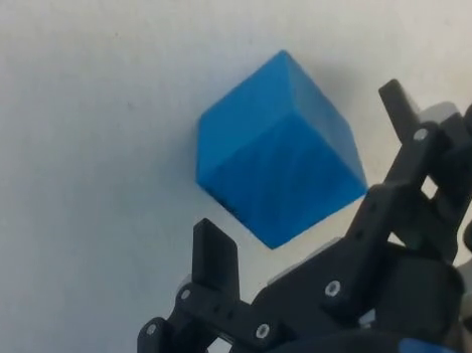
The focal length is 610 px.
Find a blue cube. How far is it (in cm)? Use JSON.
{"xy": [278, 160], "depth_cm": 23.0}
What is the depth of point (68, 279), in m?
0.346
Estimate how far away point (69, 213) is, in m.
0.315
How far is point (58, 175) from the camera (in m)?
0.299
